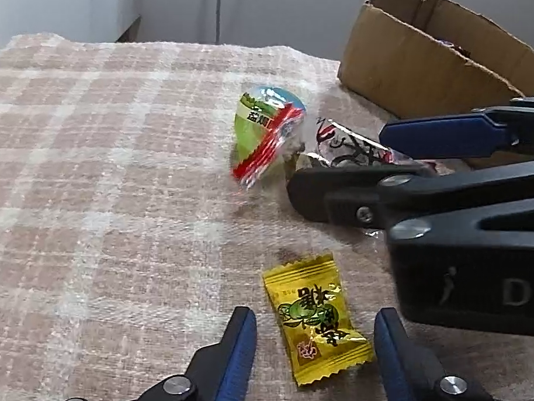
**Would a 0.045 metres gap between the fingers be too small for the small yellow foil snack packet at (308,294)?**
No.

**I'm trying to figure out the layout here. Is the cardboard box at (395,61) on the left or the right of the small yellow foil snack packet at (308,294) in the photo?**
Right.

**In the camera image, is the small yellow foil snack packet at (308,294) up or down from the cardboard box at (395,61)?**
Down.

